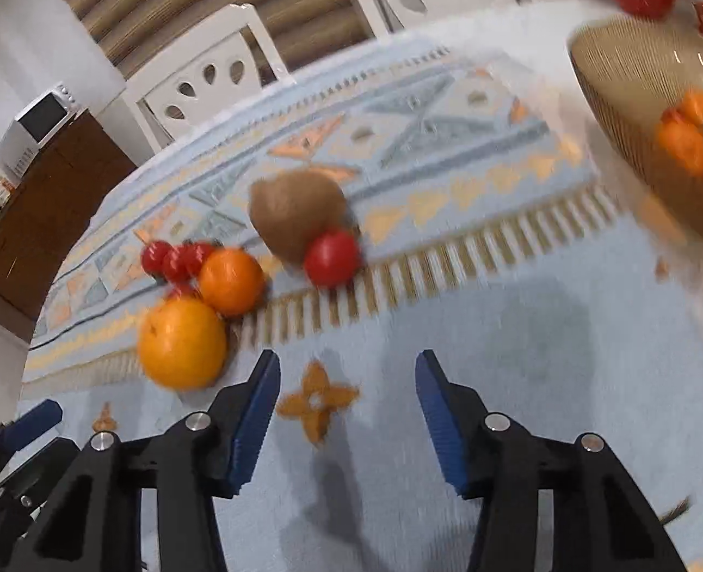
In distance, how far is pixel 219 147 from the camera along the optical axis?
357 mm

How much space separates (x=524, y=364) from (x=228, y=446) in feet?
0.383

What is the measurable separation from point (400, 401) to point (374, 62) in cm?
39.4

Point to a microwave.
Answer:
(37, 125)

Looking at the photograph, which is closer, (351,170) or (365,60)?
(351,170)

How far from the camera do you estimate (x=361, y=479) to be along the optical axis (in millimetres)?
128

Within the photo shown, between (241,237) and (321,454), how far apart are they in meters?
0.174

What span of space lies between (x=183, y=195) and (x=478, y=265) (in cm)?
31.2

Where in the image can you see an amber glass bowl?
(617, 95)

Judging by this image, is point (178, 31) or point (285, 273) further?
point (178, 31)

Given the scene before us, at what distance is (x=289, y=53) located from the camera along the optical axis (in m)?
1.396

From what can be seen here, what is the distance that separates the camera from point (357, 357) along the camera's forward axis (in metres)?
0.161

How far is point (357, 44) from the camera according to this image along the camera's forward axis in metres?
1.383

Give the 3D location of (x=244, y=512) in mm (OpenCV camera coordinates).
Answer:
(-53, 114, 135)

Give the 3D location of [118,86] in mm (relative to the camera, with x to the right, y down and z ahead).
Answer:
(-1305, -1108, 1298)

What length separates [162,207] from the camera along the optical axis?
33.8cm

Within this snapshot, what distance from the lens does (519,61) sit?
245 millimetres

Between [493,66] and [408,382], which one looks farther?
[493,66]

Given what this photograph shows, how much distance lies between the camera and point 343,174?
0.236 meters

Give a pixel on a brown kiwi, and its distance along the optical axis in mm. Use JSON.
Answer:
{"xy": [298, 212], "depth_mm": 175}
